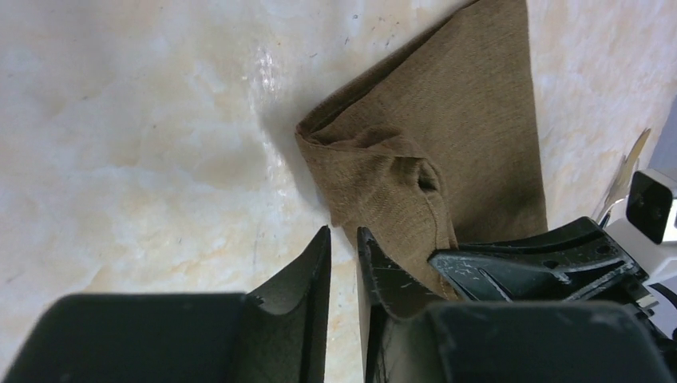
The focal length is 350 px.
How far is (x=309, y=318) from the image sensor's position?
66 mm

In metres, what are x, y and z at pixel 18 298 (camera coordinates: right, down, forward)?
(-0.134, 0.044, 0.141)

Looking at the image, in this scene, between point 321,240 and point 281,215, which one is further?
point 281,215

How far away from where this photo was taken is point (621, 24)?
1.007 feet

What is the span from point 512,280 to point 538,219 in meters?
0.110

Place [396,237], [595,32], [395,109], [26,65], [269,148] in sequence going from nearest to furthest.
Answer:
[26,65]
[269,148]
[395,109]
[396,237]
[595,32]

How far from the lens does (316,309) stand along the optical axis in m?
0.078

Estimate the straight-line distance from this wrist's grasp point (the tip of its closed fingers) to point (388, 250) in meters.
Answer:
0.091

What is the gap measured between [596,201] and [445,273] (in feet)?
1.015

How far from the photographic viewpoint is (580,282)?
23.2 cm

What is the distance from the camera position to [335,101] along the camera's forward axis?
184 mm

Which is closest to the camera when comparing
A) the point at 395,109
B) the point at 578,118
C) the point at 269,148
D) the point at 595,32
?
the point at 269,148

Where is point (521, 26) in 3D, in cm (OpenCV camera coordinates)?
(12.2, -11.4, 23.6)

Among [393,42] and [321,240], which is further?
[393,42]

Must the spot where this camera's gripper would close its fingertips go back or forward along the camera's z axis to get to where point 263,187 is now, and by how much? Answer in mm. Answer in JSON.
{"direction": "forward", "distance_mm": 32}

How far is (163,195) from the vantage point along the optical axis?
15.5 centimetres

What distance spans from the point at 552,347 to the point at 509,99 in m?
0.266

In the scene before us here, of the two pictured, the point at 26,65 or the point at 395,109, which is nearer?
the point at 26,65

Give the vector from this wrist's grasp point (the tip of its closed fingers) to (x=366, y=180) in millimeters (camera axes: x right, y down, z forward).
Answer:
(12, -25, 45)

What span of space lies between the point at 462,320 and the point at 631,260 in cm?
25.5

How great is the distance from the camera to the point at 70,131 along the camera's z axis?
0.129m

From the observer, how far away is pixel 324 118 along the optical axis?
0.183 m

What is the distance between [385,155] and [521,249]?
14.3cm

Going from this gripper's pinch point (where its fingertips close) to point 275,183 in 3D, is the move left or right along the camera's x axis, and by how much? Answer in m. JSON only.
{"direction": "left", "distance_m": 0.037}

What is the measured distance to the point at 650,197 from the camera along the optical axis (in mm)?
232

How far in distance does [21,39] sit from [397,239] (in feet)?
0.664

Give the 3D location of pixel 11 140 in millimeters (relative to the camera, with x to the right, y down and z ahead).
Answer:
(-118, -18, 121)
